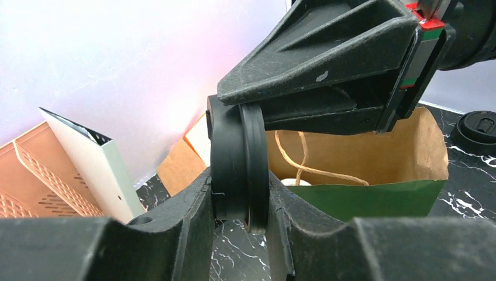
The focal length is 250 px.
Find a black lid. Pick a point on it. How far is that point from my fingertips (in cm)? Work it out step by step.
Where the fingertips would meet: at (239, 173), depth: about 14.9 cm
Black lid: at (472, 137), depth: about 51.5 cm
Ahead = object depth - fingertip depth = 51.5 - 14.9 = 36.6 cm
Right of the fingertips: about 47.6 cm
Down from the fingertips: about -2.9 cm
Distance = sqrt(ahead^2 + right^2 + down^2) = sqrt(36.6^2 + 47.6^2 + (-2.9)^2) = 60.1 cm
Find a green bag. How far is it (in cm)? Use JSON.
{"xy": [396, 159], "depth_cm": 36.8}
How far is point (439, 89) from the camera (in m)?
0.650
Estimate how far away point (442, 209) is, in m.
0.473
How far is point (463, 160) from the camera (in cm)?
52.8
